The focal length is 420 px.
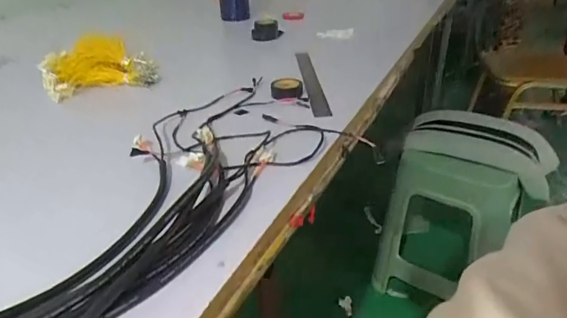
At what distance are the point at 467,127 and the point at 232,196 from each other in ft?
3.02

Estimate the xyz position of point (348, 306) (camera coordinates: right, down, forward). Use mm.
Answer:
(195, 446, 1258)

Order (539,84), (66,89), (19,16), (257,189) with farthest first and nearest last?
1. (539,84)
2. (19,16)
3. (66,89)
4. (257,189)

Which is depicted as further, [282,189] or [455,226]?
[455,226]

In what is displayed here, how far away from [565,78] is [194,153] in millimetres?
1937

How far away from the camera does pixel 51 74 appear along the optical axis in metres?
0.66

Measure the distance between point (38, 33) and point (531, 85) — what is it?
6.489ft

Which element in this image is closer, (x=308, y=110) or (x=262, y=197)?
(x=262, y=197)

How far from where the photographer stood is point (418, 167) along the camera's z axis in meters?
1.07

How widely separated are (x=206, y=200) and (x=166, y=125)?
8.65 inches

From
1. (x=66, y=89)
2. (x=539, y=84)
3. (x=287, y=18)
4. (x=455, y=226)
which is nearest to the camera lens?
(x=66, y=89)

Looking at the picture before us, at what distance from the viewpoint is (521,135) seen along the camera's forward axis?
1158mm

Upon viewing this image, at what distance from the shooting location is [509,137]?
1126mm

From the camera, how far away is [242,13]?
122.1 centimetres

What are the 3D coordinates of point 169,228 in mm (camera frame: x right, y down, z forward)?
(-91, 56, 336)

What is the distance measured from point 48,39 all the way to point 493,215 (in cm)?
162.9

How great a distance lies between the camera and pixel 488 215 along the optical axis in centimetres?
104.7

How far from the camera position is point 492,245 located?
1.08 m

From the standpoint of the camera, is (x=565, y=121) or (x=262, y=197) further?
(x=565, y=121)

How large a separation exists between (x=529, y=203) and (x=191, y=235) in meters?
1.00

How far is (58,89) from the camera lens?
66.3 cm

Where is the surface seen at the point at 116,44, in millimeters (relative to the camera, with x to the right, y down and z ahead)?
(-295, -202, 732)

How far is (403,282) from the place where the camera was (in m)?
1.23
